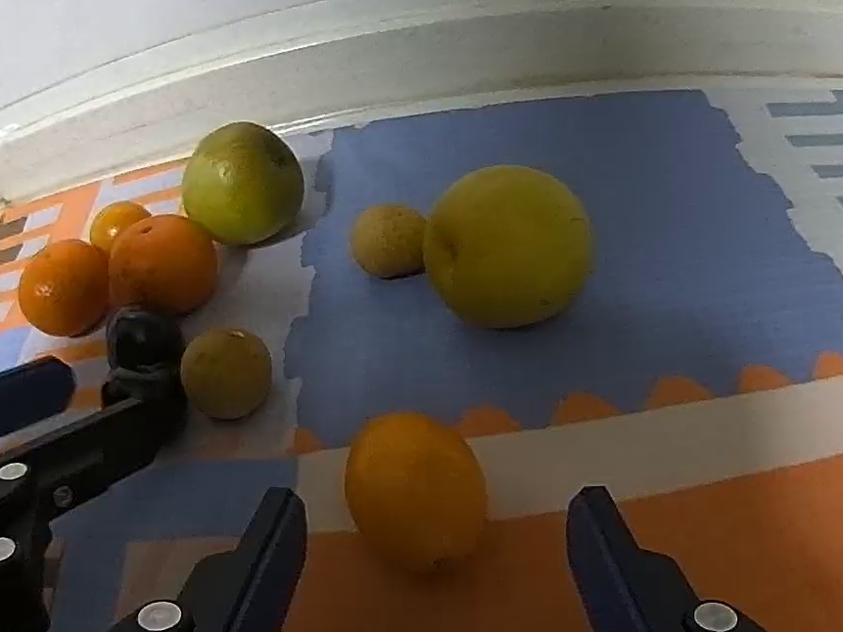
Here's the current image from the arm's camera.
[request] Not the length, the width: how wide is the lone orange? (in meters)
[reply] 0.033 m
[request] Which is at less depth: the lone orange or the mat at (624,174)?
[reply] The lone orange
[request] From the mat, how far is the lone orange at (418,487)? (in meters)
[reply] 0.166 m
